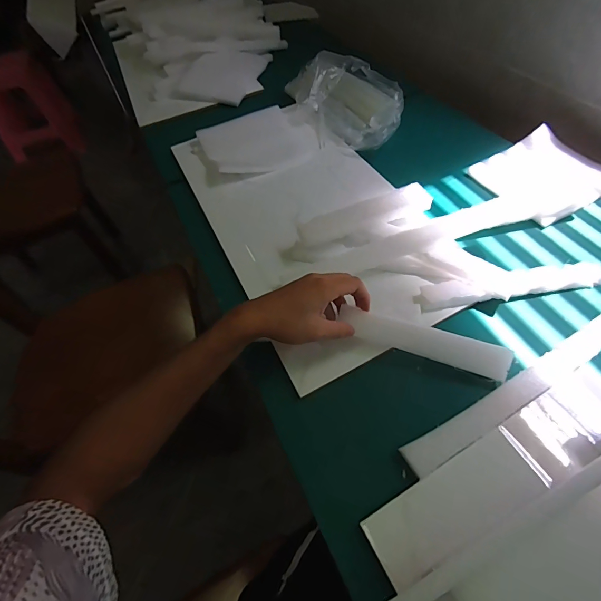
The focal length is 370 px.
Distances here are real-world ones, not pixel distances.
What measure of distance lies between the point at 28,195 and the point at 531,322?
5.293 ft

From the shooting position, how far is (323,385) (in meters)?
0.435

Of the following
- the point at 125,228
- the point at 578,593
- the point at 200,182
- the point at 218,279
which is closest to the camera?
the point at 578,593

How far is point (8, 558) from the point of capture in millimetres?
253

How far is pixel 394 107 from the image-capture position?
0.665m

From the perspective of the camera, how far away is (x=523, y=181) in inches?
23.59

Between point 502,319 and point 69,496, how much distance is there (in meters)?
0.486

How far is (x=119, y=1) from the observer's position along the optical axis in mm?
1217

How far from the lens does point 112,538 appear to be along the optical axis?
3.265 feet

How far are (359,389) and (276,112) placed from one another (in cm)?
61.1

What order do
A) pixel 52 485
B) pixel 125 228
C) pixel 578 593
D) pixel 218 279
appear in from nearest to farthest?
pixel 578 593 → pixel 52 485 → pixel 218 279 → pixel 125 228

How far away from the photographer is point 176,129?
31.06 inches

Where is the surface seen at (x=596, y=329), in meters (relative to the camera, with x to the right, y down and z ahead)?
(0.346, 0.033, 0.426)

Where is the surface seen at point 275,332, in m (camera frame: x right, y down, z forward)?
(-0.025, 0.031, 0.384)

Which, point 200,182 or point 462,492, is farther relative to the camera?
point 200,182

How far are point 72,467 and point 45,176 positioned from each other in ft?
4.643

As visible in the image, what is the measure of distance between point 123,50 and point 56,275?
981mm

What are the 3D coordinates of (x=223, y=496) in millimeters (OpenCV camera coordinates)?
(-216, 554, 1113)

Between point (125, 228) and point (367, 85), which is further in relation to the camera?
point (125, 228)

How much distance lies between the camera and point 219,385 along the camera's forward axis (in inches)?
46.08

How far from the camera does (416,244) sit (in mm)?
485

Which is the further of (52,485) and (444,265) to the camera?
(444,265)

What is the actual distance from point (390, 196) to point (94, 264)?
1.579 m
